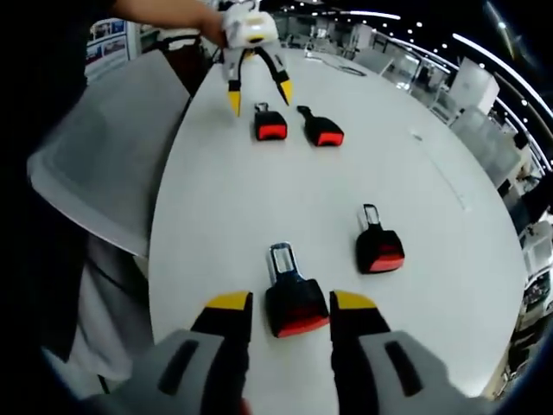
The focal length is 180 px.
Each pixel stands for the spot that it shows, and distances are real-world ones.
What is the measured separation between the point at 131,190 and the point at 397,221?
0.365m

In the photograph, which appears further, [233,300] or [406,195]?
[406,195]

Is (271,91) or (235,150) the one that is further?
(271,91)

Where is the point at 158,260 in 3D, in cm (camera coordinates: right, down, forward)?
(-13.5, 5.4, 16.2)

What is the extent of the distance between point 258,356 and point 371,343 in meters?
0.121

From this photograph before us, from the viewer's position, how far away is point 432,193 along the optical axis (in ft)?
0.882

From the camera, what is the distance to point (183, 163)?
241mm

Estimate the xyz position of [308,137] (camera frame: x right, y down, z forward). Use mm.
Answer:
(45, -129, 300)

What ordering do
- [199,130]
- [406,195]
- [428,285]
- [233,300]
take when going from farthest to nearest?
1. [199,130]
2. [406,195]
3. [428,285]
4. [233,300]

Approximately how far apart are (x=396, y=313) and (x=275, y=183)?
220mm

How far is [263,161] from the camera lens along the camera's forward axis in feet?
0.836

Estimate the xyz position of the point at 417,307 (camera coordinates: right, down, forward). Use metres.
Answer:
(0.168, 0.119, 0.155)

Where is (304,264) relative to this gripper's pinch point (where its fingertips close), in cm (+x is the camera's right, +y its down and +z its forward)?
(1.9, -0.8, 5.4)

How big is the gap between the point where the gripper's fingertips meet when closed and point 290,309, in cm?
1.5

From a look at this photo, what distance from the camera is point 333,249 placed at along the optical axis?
0.192m

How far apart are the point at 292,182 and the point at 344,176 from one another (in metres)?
0.081

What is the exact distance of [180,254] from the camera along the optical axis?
0.557 feet

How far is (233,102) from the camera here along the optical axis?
0.264 m

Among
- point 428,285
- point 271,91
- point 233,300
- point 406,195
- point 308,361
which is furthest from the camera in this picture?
point 271,91

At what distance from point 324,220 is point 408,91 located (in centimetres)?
542.3

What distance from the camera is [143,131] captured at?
0.702 ft

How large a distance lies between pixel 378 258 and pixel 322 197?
0.105 meters

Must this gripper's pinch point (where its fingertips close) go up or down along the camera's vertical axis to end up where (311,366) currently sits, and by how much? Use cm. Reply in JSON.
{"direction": "down", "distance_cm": 8.3}

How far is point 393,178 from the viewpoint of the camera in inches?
10.63

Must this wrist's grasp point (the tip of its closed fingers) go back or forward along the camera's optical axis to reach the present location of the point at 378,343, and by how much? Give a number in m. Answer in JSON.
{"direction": "back", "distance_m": 0.075}

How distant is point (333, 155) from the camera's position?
0.280 m

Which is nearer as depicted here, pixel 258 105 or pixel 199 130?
pixel 199 130
